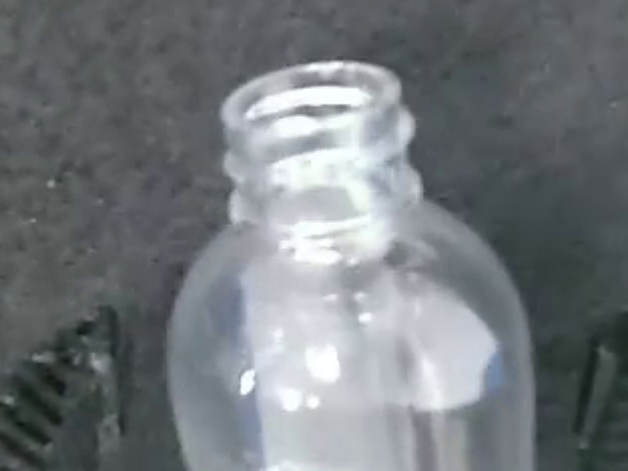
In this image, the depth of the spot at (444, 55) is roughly 11 centimeters.
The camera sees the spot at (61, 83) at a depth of 11 centimeters.
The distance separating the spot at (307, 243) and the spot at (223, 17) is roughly 3 centimeters.
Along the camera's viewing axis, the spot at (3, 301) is 12 centimeters out.
